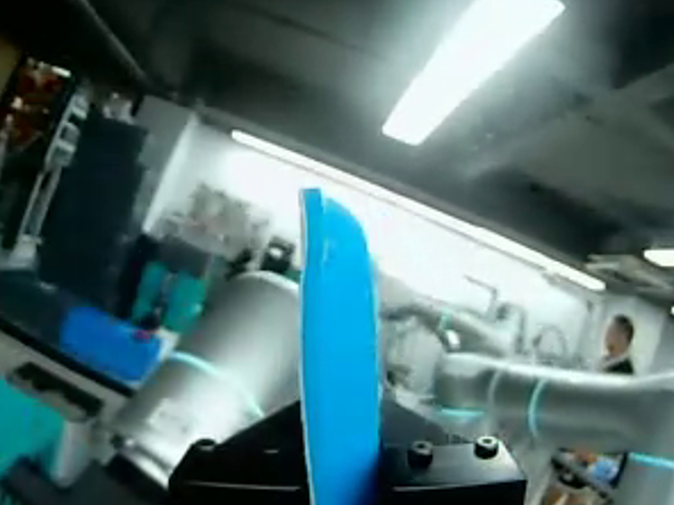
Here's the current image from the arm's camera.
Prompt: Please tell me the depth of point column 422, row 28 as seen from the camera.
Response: around 306 cm

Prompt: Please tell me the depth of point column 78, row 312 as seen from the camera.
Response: around 148 cm

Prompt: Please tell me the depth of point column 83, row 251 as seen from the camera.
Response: around 172 cm

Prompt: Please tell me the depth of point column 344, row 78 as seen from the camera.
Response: around 426 cm

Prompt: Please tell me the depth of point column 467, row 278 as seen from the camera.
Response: around 567 cm

